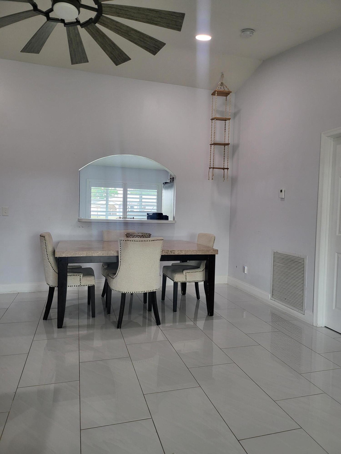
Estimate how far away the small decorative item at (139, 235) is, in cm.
385.0
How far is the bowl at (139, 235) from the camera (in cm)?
385.0
